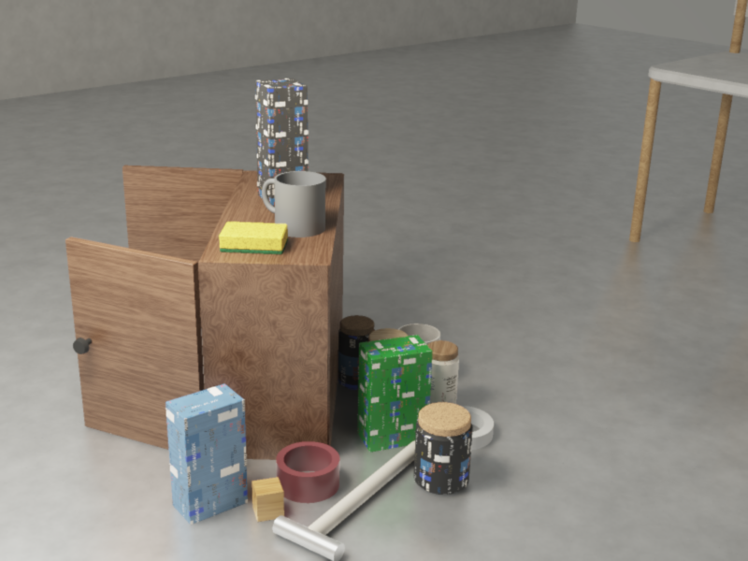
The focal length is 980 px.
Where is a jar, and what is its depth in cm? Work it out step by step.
Location: (349, 348)
Endpoints: (341, 383), (360, 315)
Span in pixels = sqrt((360 - 341)^2 + (383 - 315)^2) = 71 px
Real span ≈ 13.3 cm
Distance = focal length * real span / span in pixels = 980 * 13.3 / 71 = 183.6 cm
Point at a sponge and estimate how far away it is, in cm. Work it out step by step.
Location: (253, 237)
Endpoints: (220, 236), (287, 239)
Span in pixels = sqrt((287 - 220)^2 + (239 - 236)^2) = 67 px
Real span ≈ 10.4 cm
Distance = focal length * real span / span in pixels = 980 * 10.4 / 67 = 152.1 cm
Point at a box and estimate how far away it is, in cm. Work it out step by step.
Location: (280, 129)
Endpoints: (256, 138), (307, 138)
Span in pixels = 307 - 256 = 51 px
Real span ≈ 9.1 cm
Distance = focal length * real span / span in pixels = 980 * 9.1 / 51 = 174.9 cm
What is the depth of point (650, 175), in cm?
319.9
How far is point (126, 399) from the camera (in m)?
1.629
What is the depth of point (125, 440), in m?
1.658
